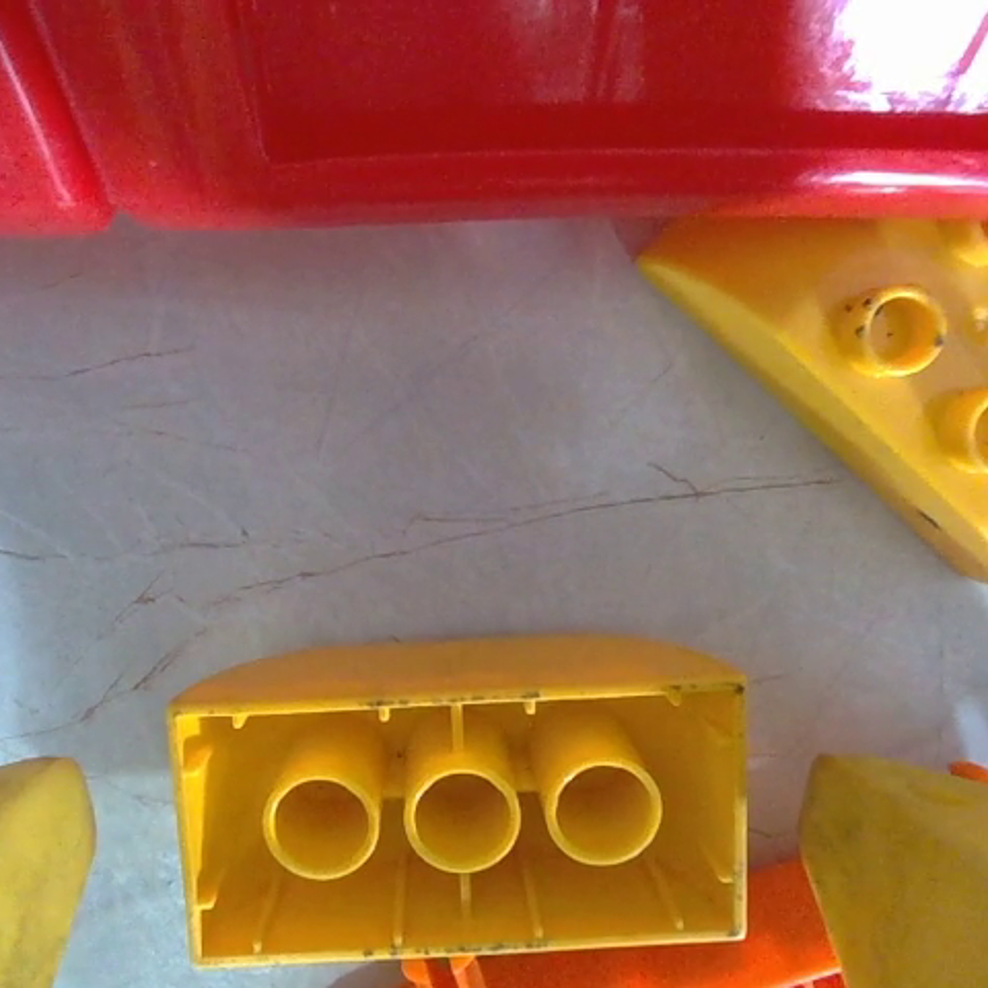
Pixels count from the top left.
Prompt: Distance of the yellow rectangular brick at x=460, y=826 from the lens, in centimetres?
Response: 9.4 centimeters

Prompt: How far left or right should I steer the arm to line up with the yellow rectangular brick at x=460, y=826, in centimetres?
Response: 0.2 centimeters right

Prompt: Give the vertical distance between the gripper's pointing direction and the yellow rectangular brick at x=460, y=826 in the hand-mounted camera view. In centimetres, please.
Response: 0.3 centimeters down

